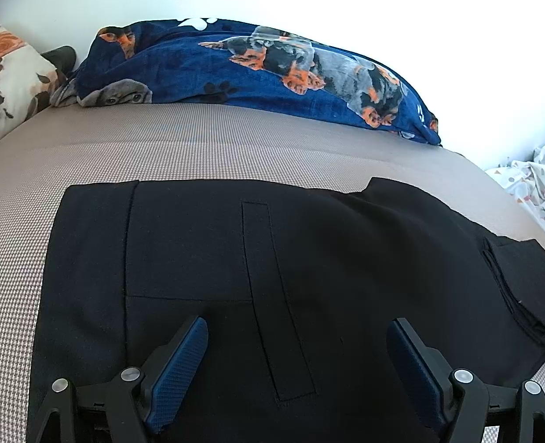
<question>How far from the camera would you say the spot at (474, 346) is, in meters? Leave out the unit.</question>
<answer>0.130</answer>
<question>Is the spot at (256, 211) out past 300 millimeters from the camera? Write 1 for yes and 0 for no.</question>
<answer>0</answer>
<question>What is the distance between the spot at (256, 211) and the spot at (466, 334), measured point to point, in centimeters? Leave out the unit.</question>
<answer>16.4</answer>
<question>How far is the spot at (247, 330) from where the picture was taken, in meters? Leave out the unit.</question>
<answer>0.117</answer>
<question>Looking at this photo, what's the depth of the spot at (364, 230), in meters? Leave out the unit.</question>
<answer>0.177</answer>
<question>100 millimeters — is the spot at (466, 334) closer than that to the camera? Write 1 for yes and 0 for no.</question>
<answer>0</answer>
